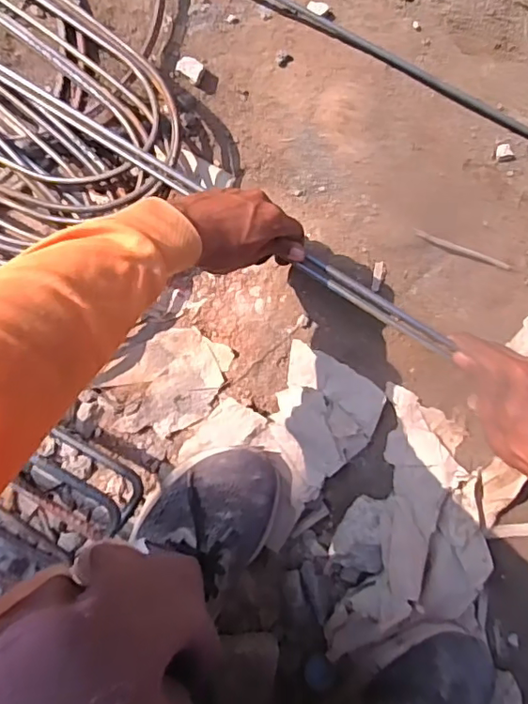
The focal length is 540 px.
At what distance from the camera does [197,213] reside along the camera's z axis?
418mm

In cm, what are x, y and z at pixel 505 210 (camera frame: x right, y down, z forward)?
(27.6, -16.2, 57.2)

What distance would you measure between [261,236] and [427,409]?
10.59 inches

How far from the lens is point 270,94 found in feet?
1.900

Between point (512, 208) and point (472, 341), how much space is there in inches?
8.24

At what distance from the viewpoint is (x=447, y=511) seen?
56.7cm

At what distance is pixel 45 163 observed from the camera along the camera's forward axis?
582 mm

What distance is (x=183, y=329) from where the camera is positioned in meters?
0.589

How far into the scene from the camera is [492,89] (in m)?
0.570

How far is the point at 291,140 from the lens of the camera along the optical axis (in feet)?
1.881

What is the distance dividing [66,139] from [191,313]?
8.55 inches

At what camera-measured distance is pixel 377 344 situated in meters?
0.575

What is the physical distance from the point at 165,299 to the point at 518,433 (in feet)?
1.211

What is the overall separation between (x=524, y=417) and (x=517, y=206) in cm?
27.5

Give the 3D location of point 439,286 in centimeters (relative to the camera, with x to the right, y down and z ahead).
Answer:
(19.7, -7.5, 57.9)

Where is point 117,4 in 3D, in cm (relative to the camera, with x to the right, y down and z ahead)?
(-16.2, -39.6, 59.6)

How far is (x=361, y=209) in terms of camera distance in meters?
0.569

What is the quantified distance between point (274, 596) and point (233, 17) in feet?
2.084
